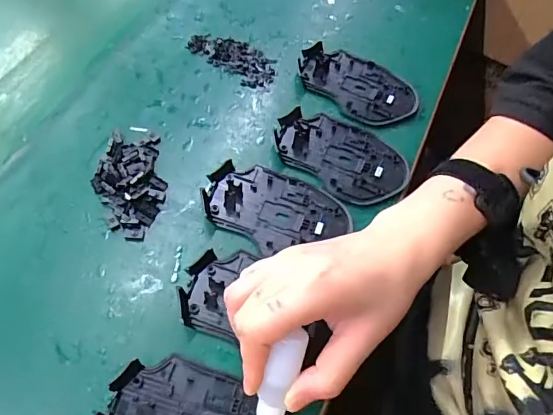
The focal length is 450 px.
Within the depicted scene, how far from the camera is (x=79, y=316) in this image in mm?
305

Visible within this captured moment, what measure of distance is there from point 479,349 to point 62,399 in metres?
0.291

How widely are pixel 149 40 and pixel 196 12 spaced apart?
66 millimetres

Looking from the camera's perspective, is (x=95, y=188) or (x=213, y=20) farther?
(x=213, y=20)

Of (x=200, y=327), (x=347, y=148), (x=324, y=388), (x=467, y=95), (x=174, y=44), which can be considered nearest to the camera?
(x=324, y=388)

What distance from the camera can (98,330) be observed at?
0.301 metres

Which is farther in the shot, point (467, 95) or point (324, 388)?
point (467, 95)

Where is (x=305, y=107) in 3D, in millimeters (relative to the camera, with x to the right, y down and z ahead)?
(26, -91, 413)

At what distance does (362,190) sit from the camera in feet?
1.227

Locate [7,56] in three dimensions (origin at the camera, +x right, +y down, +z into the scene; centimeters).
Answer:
(-25.4, -14.3, 42.6)

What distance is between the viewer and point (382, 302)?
0.849 feet

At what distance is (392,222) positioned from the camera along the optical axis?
1.001 ft

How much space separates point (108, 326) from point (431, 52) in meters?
0.412

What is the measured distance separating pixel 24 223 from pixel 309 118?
0.247 meters

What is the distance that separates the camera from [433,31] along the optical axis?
1.622 feet

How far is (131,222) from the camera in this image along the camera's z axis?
338 millimetres

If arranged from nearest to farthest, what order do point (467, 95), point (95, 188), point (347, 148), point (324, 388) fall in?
1. point (324, 388)
2. point (95, 188)
3. point (347, 148)
4. point (467, 95)

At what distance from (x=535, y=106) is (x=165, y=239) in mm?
290

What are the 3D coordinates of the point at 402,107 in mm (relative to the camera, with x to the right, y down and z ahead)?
(117, -94, 424)

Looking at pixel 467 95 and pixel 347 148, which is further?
pixel 467 95

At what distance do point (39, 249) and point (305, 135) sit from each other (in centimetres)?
23.0

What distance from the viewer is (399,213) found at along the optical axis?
0.314 meters

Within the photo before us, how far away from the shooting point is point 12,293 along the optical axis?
1.012ft
